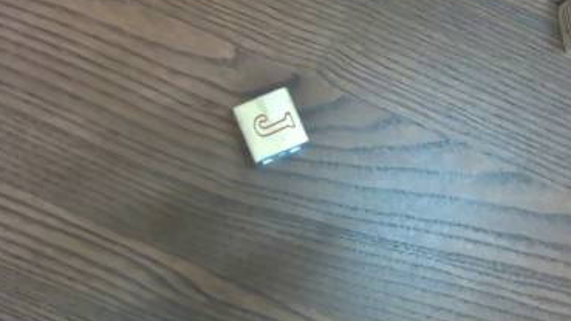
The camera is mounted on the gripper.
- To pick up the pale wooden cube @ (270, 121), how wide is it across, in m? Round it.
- I'd put it at 0.03 metres.
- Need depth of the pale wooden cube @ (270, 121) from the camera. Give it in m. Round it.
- I'd say 0.26 metres.
